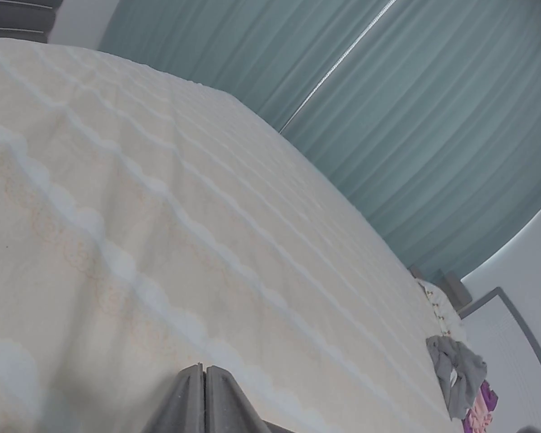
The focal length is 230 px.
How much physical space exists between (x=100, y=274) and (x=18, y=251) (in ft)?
0.145

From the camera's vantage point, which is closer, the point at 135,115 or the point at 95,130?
the point at 95,130

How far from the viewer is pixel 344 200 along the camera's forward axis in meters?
1.085

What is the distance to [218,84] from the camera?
153.7 centimetres

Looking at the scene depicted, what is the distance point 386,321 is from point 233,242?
34.5 centimetres

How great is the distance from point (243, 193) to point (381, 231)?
161.3cm

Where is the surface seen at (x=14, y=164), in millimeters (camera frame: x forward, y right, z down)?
(90, -153, -41)

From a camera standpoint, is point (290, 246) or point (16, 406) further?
point (290, 246)

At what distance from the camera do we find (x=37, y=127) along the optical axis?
12.5 centimetres

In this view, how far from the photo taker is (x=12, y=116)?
0.112 metres

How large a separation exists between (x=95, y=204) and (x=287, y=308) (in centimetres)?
17.3

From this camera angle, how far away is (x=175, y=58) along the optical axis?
4.970 feet

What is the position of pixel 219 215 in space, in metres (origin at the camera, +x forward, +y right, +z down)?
(0.221, -0.048, -0.002)

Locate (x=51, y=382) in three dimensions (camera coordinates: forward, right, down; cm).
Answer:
(4.8, -7.9, 6.1)

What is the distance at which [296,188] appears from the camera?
529 mm

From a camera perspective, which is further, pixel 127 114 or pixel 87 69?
pixel 87 69

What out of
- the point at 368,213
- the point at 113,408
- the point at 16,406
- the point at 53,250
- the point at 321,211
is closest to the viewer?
the point at 16,406

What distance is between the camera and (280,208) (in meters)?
0.359

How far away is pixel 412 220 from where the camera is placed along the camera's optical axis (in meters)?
1.617

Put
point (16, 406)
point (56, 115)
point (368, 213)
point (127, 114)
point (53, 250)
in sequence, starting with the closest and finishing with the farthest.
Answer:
point (16, 406)
point (53, 250)
point (56, 115)
point (127, 114)
point (368, 213)

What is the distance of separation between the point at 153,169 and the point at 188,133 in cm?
15.4

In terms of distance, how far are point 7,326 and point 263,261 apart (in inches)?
7.87

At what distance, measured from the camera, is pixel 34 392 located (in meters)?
0.040
